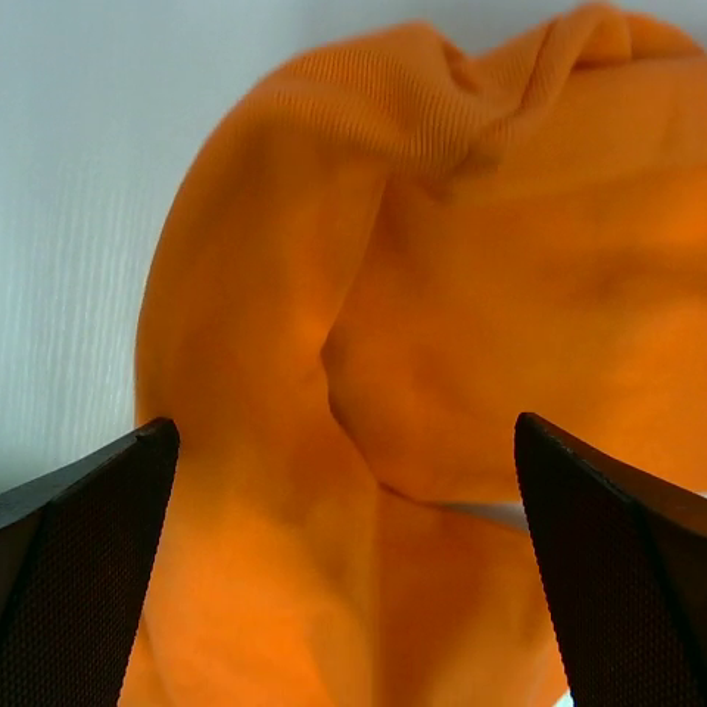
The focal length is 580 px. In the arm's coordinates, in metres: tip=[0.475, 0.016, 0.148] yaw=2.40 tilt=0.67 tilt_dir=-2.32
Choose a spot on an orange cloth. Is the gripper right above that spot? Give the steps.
Orange cloth: at (429, 242)
Spot straight below the gripper: (343, 346)
Gap right in the image: about 0.035 m
Gap up in the image: about 0.044 m
Image right, in the arm's axes = (cos(yaw), sin(yaw)) = (cos(2.40), sin(2.40)) = (-0.737, 0.675)
Image up, in the arm's axes = (-sin(yaw), cos(yaw)) = (-0.675, -0.737)
Move = gap right * image right + gap up * image up = 0.035 * (-0.737, 0.675) + 0.044 * (-0.675, -0.737) = (-0.055, -0.009) m
Target = tip + move = (0.475, 0.016) + (-0.055, -0.009) = (0.420, 0.007) m
Distance to move = sqrt((-0.055)^2 + (-0.009)^2) = 0.056 m
Lined up (within 0.02 m)? 0.056 >= 0.02, so no
